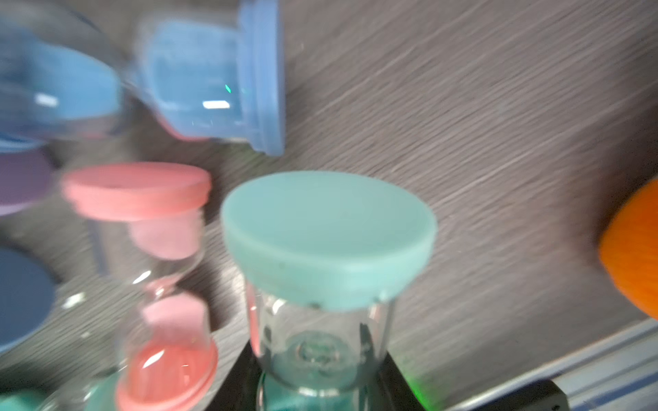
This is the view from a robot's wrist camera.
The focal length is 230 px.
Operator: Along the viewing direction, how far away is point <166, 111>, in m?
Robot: 0.080 m
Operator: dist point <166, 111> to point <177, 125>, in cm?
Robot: 0.5 cm
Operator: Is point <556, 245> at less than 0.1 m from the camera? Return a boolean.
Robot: false
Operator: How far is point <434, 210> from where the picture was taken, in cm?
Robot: 12.8 cm
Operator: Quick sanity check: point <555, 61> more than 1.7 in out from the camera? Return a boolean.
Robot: true
